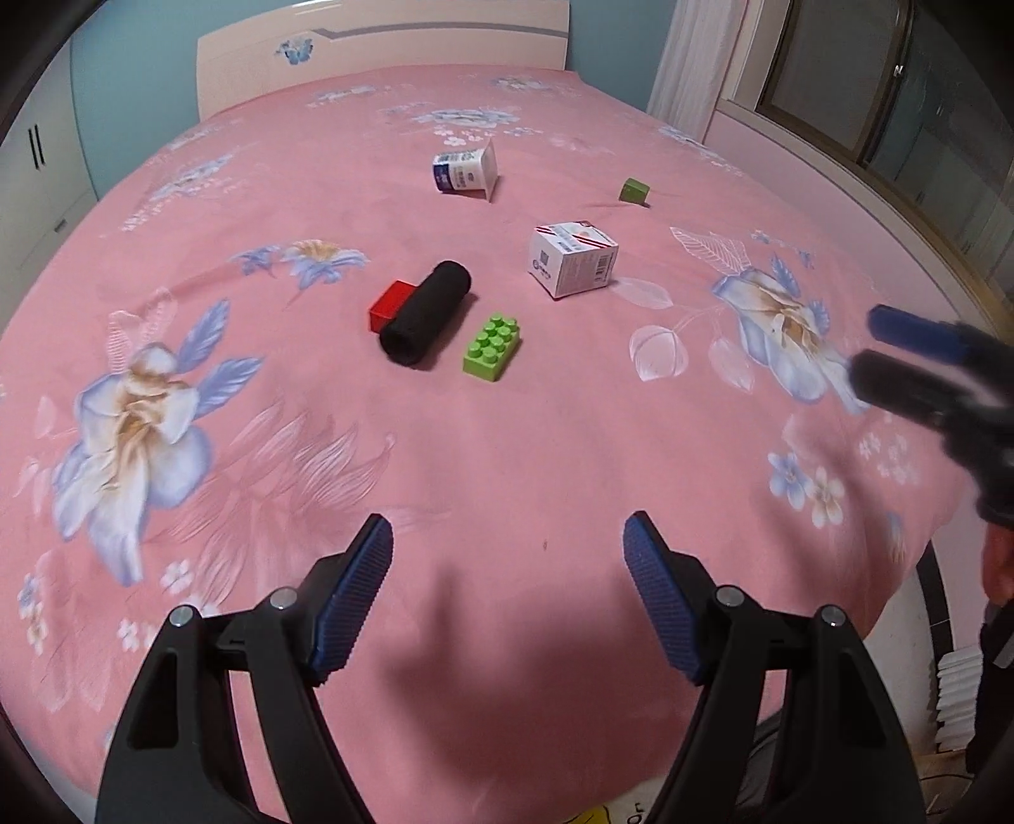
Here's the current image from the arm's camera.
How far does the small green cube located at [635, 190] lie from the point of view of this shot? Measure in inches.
about 15.7 in
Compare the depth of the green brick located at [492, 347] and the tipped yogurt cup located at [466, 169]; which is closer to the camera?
the green brick
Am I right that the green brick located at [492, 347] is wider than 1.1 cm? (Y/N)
Y
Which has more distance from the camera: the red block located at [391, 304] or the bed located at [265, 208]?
the bed
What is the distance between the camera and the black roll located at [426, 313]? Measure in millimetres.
about 240 mm
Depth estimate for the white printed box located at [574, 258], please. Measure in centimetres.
about 26.8 cm
